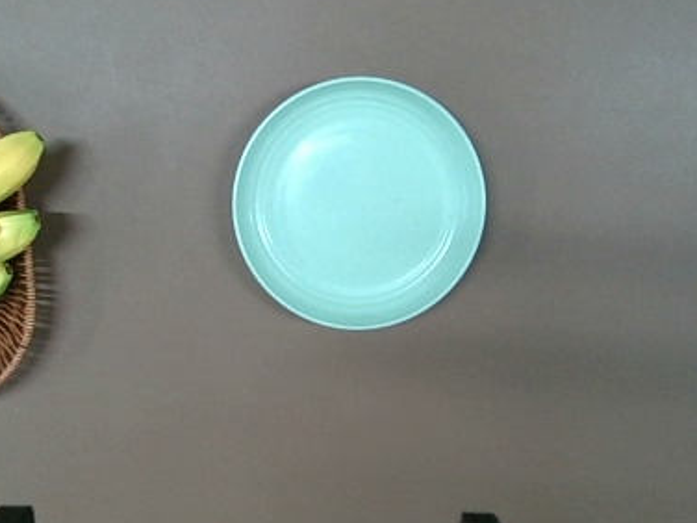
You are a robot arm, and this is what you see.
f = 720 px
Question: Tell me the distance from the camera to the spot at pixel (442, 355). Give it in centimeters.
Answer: approx. 61.7 cm

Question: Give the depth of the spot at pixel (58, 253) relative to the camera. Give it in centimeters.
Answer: approx. 59.2 cm

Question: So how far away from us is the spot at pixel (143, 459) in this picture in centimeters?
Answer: approx. 62.5 cm

